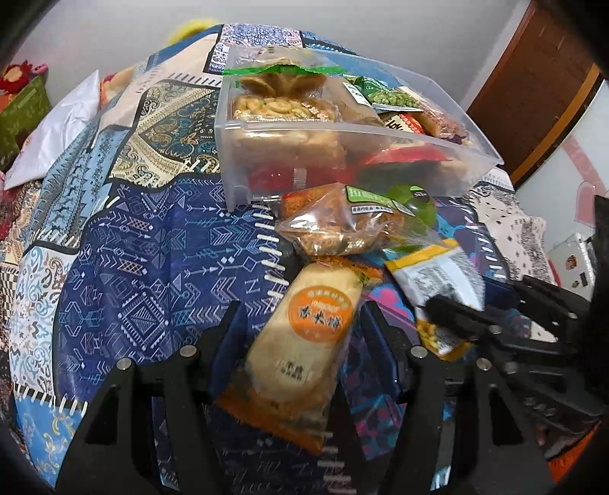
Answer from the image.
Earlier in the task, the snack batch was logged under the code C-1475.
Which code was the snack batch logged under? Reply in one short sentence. The snack batch was logged under C-1475.
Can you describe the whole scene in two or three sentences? Several packaged snacks lie on a patterned patchwork cloth, in front of a clear plastic bin holding more packets. Black gripper fingers reach in from the bottom of the view, around a wrapped snack. A pale wall and part of a brown door are in the background.
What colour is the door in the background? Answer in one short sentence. The door is brown.
distance from camera to the orange-labelled pastry packet near column 300, row 342? Approximately 9.7 cm.
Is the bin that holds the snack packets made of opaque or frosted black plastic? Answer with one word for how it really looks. Clear
